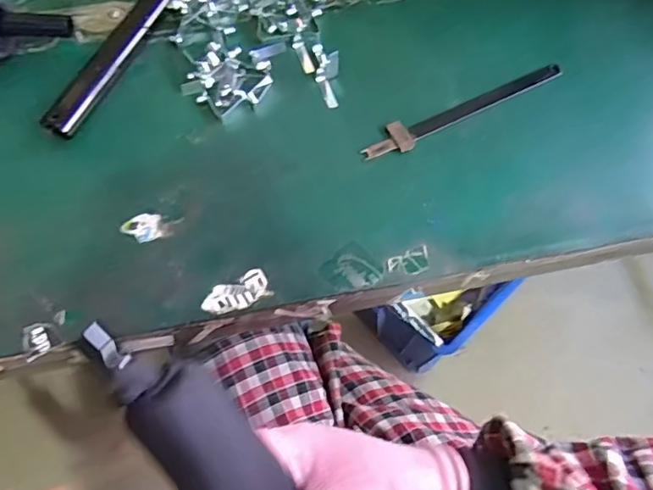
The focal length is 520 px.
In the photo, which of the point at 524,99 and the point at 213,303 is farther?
the point at 524,99

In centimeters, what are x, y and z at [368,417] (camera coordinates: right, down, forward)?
(3.6, 14.7, 44.6)

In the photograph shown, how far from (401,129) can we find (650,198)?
19.0 centimetres

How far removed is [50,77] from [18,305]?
18.0 cm

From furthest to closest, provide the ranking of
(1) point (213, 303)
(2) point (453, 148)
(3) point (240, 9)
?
(3) point (240, 9)
(2) point (453, 148)
(1) point (213, 303)

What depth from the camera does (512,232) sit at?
1.198ft

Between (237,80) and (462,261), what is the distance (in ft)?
0.695

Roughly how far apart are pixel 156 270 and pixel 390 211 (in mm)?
163

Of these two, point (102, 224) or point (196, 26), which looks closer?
point (102, 224)

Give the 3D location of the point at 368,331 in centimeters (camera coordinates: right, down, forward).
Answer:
(8.3, 16.9, 101.8)

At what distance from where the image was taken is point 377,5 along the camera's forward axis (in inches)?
17.14

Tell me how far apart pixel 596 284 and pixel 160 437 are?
1082 mm

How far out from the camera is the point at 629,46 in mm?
422

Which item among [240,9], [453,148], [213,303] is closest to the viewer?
[213,303]

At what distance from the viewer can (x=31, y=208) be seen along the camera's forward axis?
0.364 metres

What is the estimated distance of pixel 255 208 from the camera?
367 mm

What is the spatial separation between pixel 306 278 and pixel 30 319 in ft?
0.578

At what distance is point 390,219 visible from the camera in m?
0.366

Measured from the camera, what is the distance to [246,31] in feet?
1.374

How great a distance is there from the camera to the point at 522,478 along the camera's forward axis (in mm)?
276

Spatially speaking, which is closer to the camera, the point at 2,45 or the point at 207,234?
the point at 207,234

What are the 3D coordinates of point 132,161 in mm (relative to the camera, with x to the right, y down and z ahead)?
(-140, -60, 383)

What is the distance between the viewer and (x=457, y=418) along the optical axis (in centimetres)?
46.1
